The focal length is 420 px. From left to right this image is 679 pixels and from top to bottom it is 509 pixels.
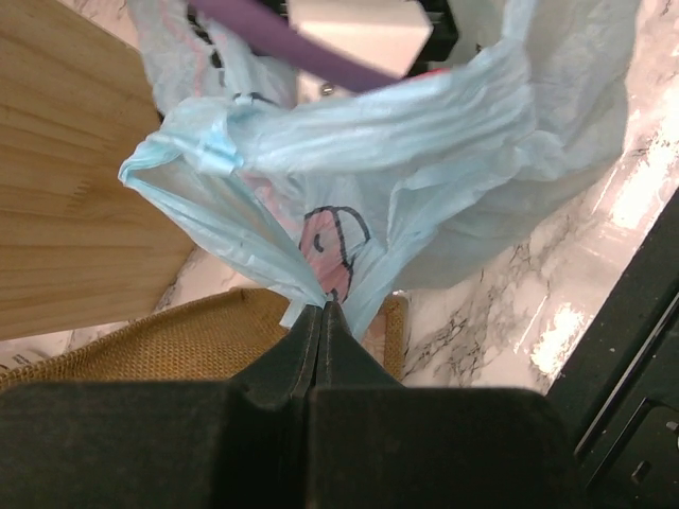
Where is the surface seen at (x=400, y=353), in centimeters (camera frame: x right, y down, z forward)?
(4.3, 7.0, 30.7)

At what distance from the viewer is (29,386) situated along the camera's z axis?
0.034 meters

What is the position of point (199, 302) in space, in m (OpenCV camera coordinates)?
(-0.096, 0.029, 0.281)

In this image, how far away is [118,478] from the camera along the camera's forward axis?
1.16 inches

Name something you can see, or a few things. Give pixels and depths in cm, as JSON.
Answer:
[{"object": "knot", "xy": [218, 154], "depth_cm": 14.0}]

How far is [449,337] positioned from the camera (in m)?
0.302

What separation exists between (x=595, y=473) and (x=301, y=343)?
277 millimetres

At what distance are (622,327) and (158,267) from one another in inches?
13.62

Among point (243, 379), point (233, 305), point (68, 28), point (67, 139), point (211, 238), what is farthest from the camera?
point (233, 305)

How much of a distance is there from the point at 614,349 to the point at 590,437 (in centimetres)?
6.2

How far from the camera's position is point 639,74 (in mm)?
267

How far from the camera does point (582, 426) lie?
0.277m

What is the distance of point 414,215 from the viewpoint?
6.32 inches

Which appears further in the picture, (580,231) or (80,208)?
(580,231)

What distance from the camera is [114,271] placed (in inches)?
11.89

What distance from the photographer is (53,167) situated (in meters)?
0.212

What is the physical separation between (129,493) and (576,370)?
30.9cm

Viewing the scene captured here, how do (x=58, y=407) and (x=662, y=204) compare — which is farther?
(x=662, y=204)
